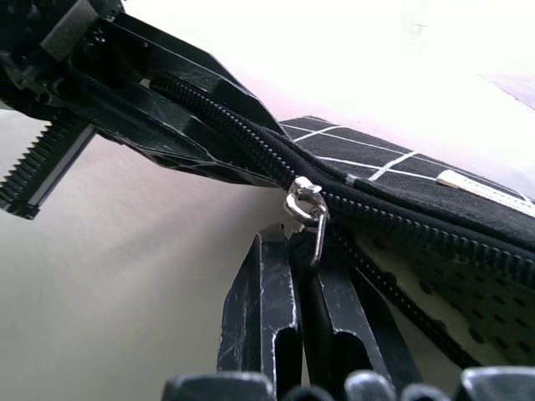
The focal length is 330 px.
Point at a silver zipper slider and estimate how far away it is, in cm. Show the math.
Pixel: (305, 204)
Edges: (297, 178), (320, 258)
Size in pixels = sqrt((320 - 297)^2 + (258 - 178)^2) = 83 px
True size ≈ 1.8 cm
Depth = focal length * true size / size in pixels = 330 * 1.8 / 83 = 7.2 cm
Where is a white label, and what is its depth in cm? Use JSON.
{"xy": [450, 179], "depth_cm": 9.7}
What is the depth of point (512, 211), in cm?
8.1
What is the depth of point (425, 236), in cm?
6.6
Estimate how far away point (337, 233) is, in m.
0.075
